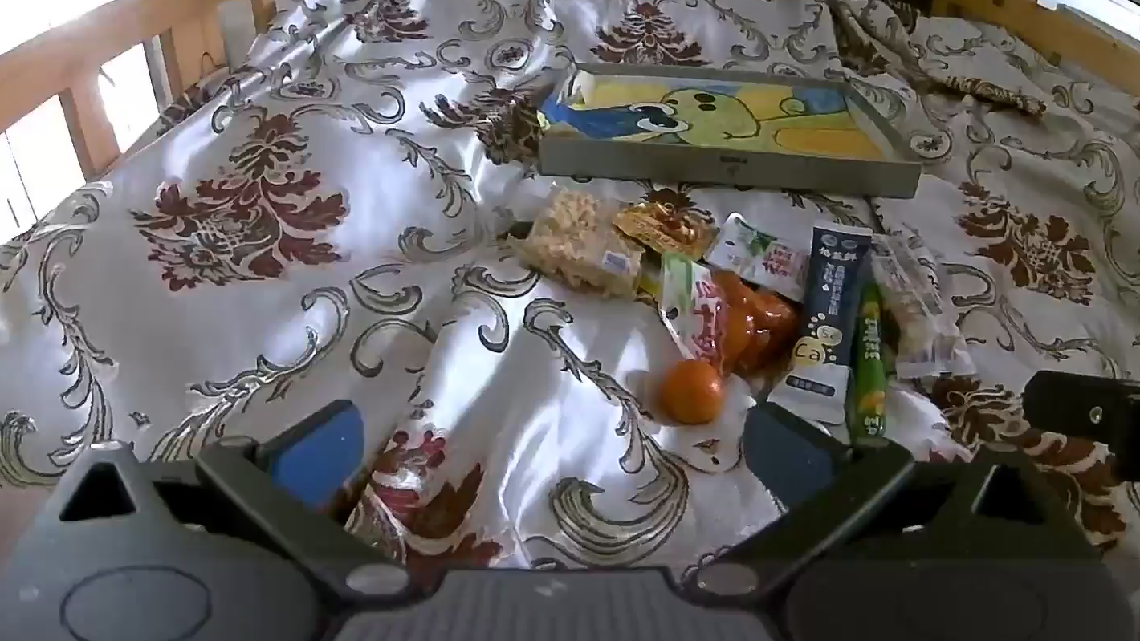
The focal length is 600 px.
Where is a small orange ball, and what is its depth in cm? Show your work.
Position in the image: (691, 391)
Endpoints: (658, 392), (724, 392)
Size in pixels = 724 − 658 = 66 px
Physical size ≈ 3.5 cm
Depth = focal length × physical size / size in pixels = 600 × 3.5 / 66 = 31.8 cm
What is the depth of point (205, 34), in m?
0.591
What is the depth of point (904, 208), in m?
0.462
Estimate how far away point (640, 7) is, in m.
0.813
